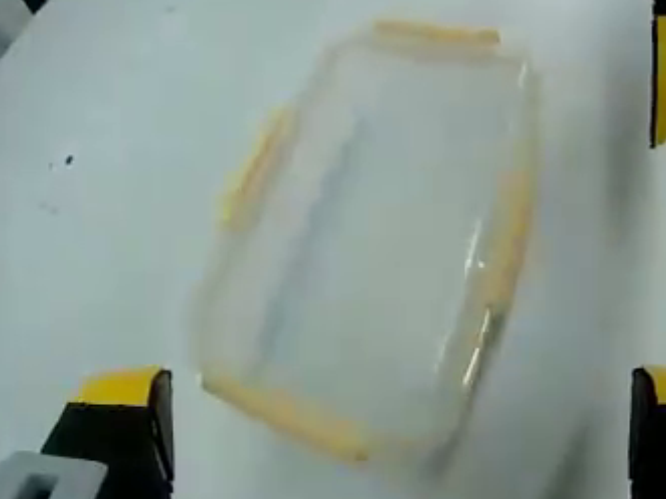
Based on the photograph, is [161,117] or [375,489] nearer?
[375,489]

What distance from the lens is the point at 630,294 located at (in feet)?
0.561

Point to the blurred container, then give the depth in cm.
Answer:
(373, 242), 22.7 cm

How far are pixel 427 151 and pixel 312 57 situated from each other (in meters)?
0.129

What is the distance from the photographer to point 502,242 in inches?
8.03

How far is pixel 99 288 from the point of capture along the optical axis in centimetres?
28.2

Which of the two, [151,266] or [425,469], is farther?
[151,266]

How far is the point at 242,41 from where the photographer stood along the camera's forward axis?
0.337m

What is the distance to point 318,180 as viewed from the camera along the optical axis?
0.833ft

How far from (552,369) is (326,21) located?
299 millimetres

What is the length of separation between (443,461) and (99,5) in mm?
718

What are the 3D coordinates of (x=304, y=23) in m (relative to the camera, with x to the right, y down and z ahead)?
(-0.030, -0.185, 0.320)

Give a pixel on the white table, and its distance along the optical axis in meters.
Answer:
(91, 153), 0.349 meters

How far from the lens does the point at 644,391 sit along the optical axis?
82mm

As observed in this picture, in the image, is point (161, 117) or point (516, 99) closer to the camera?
point (516, 99)

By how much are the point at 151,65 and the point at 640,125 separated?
423 millimetres

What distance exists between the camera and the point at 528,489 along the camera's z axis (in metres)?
0.158

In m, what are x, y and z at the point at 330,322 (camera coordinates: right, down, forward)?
(-0.002, 0.038, 0.219)

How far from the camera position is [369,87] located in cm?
26.9
